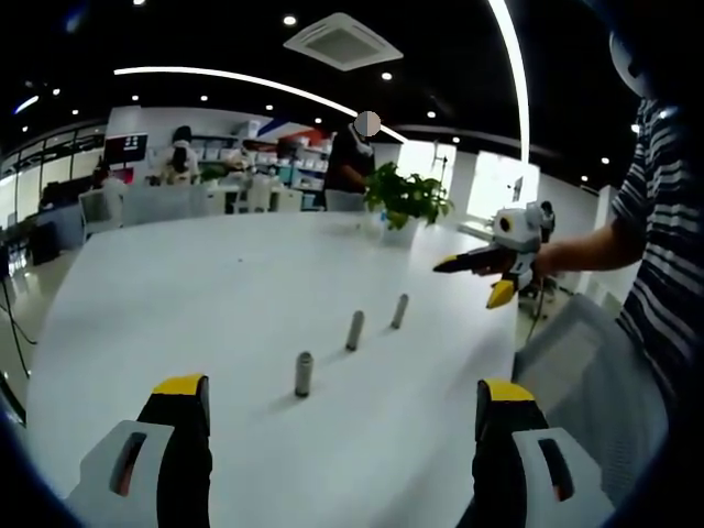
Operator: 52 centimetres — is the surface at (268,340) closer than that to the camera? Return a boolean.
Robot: true
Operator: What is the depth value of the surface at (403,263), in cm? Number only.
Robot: 70.5
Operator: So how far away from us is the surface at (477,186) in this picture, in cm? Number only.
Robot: 388.5
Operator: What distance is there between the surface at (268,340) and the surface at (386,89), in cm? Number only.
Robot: 435.3
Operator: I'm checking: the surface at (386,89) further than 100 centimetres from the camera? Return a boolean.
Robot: true
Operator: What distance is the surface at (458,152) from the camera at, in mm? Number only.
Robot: 4029
